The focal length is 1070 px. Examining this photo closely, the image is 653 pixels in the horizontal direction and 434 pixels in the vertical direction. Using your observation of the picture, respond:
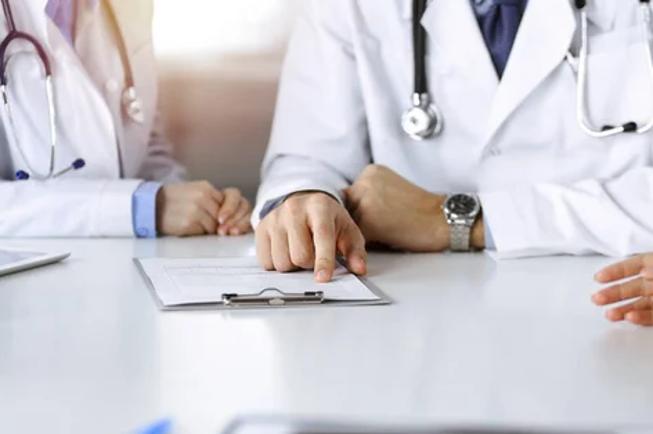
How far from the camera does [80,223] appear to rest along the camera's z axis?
1633 millimetres

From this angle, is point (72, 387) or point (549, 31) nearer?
point (72, 387)

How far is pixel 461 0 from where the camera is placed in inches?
67.3

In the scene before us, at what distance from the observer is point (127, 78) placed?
1.93 meters

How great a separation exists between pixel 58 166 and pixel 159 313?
0.75 metres

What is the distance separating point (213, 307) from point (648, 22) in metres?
0.87

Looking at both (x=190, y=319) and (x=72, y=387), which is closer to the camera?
(x=72, y=387)

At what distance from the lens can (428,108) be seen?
1711mm

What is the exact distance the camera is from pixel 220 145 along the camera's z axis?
224cm

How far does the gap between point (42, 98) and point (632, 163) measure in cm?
95

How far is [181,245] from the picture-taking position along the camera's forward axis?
1.59m

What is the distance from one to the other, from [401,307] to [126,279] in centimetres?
36

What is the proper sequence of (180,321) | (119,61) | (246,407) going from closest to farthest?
(246,407), (180,321), (119,61)

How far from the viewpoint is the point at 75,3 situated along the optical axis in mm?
1884

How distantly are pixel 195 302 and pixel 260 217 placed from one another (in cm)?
46

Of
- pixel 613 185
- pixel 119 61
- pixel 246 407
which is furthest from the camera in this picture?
pixel 119 61

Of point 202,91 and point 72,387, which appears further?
point 202,91

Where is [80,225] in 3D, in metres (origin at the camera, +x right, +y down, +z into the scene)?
(-0.38, 0.01, 1.63)

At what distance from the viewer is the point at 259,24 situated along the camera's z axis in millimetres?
2221

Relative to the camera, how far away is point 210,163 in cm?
225

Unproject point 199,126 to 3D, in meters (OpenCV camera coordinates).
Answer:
(-0.27, -0.19, 2.24)

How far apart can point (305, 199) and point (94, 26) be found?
27.3 inches

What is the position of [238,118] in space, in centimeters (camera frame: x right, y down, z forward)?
(-18, -21, 223)
